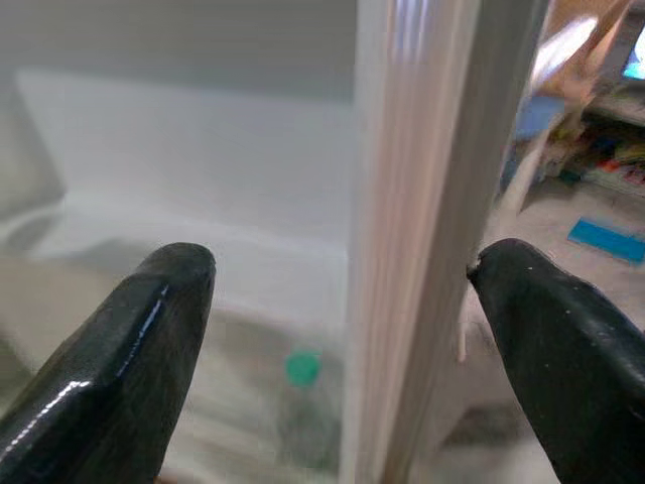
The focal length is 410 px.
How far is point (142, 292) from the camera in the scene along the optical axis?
67mm

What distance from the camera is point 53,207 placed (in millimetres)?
348

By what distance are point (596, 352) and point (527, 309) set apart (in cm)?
1.8

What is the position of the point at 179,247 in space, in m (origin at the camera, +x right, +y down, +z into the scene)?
(-0.032, 0.002, 0.091)

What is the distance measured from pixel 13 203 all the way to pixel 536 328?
41.1cm

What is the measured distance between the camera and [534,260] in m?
0.08

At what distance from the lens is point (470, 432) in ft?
2.91

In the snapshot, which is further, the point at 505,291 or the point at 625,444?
the point at 505,291

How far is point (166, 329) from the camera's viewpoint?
0.07 metres

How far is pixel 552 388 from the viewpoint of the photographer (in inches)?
2.81

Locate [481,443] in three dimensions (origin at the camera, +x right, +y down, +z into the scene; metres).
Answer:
(0.351, 0.442, 0.872)

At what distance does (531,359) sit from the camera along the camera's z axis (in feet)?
0.26

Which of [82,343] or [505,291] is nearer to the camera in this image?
[82,343]

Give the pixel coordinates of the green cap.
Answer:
(300, 368)

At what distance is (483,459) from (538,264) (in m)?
0.95

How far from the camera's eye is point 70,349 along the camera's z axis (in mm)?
61
